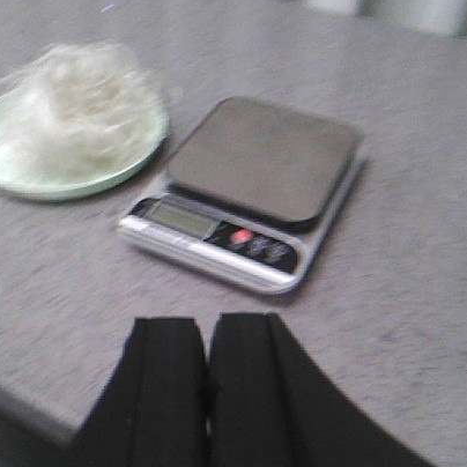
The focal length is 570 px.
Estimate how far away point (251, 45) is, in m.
0.708
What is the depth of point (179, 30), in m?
0.738
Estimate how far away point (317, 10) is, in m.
0.782
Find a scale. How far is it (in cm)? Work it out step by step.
Position in the image: (247, 197)
Edges: (177, 151), (327, 229)
Size in the image = sqrt((327 - 177)^2 + (229 - 151)^2) = 169 px
True size ≈ 14.0 cm
Depth = focal length * true size / size in the image = 570 * 14.0 / 169 = 47.2 cm
